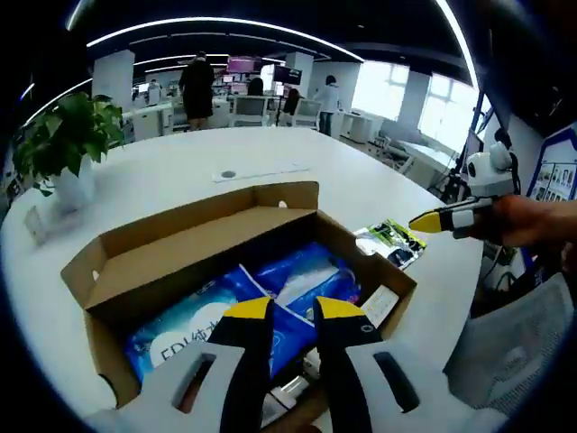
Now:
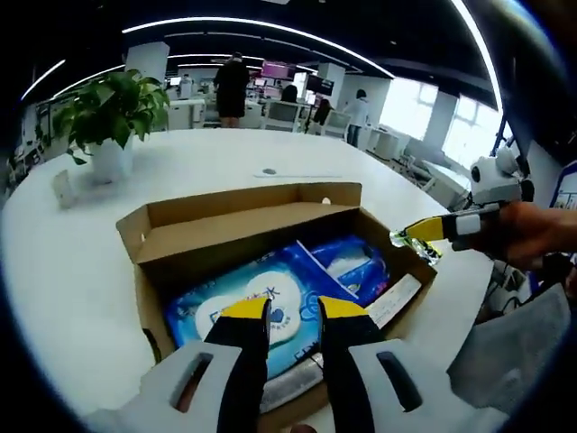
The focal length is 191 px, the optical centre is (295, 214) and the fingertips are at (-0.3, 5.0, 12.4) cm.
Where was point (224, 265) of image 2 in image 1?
[168, 298]
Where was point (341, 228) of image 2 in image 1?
[300, 236]
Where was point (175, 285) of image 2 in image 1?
[127, 323]
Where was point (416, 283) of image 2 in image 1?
[393, 296]
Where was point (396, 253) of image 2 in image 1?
[365, 262]
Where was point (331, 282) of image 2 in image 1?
[280, 311]
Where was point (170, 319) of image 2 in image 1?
[130, 355]
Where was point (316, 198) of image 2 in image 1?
[273, 202]
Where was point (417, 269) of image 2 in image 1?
[392, 279]
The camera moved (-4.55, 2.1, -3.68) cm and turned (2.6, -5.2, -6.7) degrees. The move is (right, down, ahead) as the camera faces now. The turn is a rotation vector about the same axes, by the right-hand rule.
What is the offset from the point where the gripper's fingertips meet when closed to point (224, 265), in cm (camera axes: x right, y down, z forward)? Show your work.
Same point in image 1: (168, 298)
Lens distortion: too large to triangulate
Depth ≈ 18.1 cm
Right of the camera ≈ -7.2 cm
Down from the camera ≈ 5.2 cm
Offset = (right, down, depth) - fingertips = (-7.2, 5.2, 18.1) - (-0.3, 5.0, 12.4) = (-6.9, 0.2, 5.7) cm
Between the fingers? no
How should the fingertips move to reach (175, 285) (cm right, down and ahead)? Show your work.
Same point in image 1: (127, 323)
Lens distortion: too large to triangulate
Depth ≈ 15.4 cm
Right of the camera ≈ -12.0 cm
Down from the camera ≈ 7.1 cm
Offset = (right, down, depth) - fingertips = (-12.0, 7.1, 15.4) - (-0.3, 5.0, 12.4) = (-11.7, 2.1, 3.0) cm
Between the fingers? no
